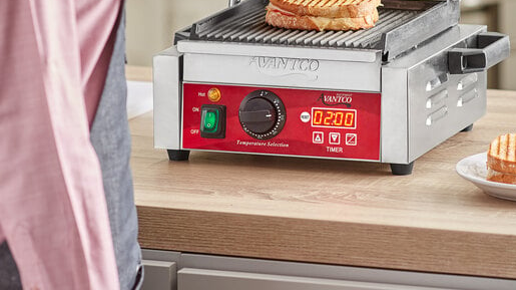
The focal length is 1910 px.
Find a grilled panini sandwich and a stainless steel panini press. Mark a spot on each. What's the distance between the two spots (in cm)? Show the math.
Grilled panini sandwich: at (324, 5), depth ~ 223.7 cm
Stainless steel panini press: at (328, 68), depth ~ 216.3 cm
Gap across the image ~ 7.1 cm
Depth gap = 223.7 - 216.3 = 7.4 cm
Straight-line distance = sqrt(gap across the image**2 + depth gap**2) = sqrt(7.1**2 + 7.4**2) = 10.3 cm
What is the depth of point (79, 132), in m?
1.778
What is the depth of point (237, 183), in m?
2.158
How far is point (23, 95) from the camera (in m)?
1.742
